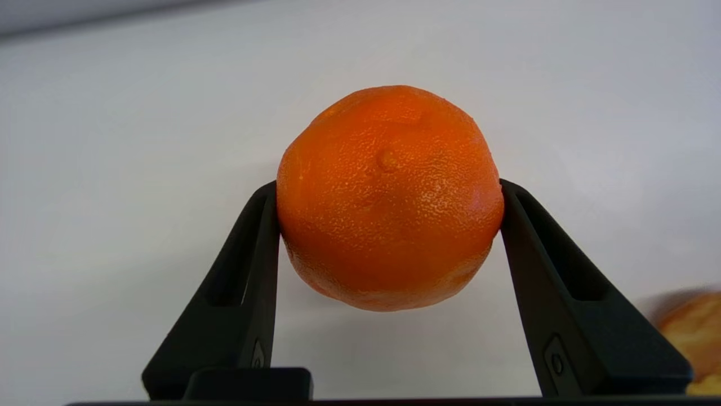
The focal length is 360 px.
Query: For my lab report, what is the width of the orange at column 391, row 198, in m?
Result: It's about 0.062 metres across.
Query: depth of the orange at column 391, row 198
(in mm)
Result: Maybe 86 millimetres.
